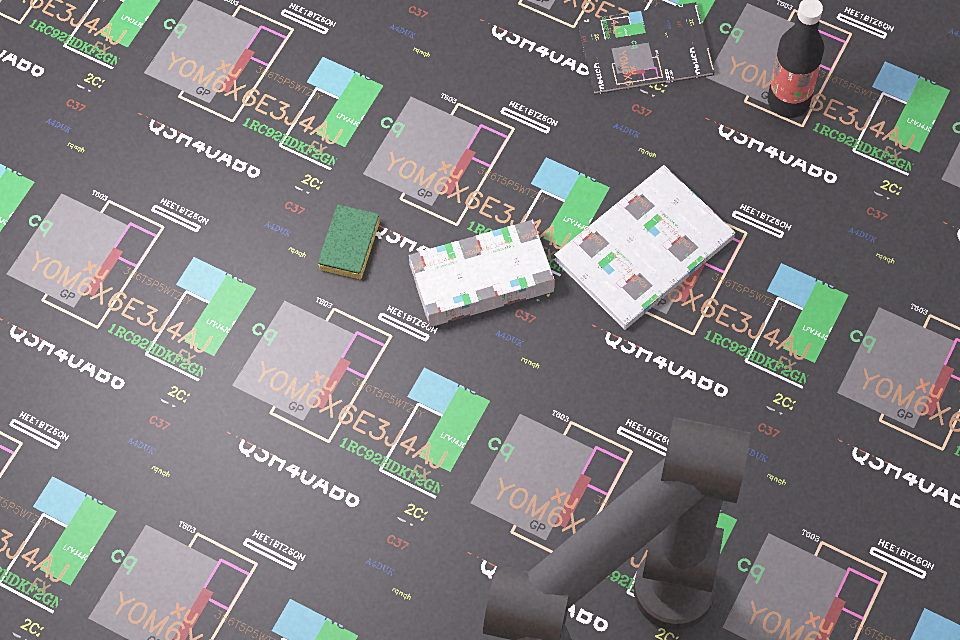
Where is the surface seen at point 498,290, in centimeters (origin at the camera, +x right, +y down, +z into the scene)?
(2.4, -3.9, 266.1)

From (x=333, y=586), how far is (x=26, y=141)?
30.74 inches

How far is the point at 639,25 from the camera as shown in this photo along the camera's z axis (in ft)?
9.382

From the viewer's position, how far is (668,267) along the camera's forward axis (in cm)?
269.5

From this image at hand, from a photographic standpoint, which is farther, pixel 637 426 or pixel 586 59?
pixel 586 59

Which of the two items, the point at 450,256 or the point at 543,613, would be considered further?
the point at 450,256

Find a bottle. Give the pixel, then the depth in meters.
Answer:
[797, 63], 2.677 meters

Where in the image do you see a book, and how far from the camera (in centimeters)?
[645,48], 284.4 centimeters

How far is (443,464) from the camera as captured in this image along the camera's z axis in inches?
102.52

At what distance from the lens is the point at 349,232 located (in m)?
2.716

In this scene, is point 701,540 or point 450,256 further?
point 450,256

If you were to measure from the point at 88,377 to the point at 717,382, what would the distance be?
82.5cm

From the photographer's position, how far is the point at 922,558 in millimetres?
2541

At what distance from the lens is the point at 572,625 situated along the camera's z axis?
2.514 m

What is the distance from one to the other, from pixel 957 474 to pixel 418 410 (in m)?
0.696

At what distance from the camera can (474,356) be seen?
266.5 centimetres

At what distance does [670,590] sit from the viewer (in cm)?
243.4

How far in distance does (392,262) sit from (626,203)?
0.326 metres

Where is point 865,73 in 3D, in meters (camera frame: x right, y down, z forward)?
(0.539, -0.344, 2.832)
